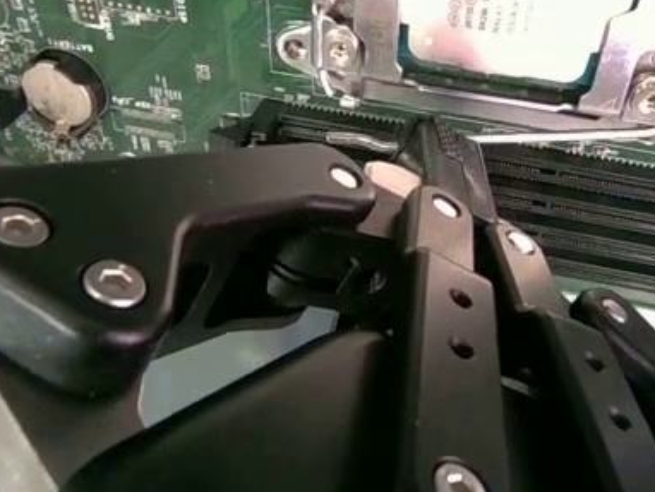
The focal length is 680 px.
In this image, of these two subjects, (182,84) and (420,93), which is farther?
(182,84)

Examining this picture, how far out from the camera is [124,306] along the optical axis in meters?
0.075

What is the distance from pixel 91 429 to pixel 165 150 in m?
0.136

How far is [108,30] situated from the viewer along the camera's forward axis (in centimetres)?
17.6

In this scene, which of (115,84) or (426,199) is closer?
(426,199)

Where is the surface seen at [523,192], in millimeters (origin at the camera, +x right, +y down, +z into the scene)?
(51, -14, 172)

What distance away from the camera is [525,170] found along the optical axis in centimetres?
16.7

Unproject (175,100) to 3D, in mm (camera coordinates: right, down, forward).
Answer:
(-41, -40, 186)

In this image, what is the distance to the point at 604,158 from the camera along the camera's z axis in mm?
159

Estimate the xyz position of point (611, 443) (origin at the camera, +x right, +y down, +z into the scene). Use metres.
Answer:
(0.035, 0.024, 0.082)

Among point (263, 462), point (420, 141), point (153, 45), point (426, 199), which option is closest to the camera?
point (263, 462)

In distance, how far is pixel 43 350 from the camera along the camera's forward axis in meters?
0.073

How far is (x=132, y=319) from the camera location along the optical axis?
0.244 feet

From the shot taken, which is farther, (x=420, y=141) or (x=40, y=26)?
(x=40, y=26)

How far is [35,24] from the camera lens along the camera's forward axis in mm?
182

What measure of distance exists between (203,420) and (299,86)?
0.115 meters

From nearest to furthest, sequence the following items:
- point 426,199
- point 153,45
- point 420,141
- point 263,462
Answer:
point 263,462 < point 426,199 < point 420,141 < point 153,45

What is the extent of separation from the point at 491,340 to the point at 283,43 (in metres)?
0.100

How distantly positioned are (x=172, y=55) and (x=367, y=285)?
0.094 m

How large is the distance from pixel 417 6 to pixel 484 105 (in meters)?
0.030

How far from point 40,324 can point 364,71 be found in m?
0.103

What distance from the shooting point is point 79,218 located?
8.3 cm

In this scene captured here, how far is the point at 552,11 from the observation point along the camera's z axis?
0.432ft
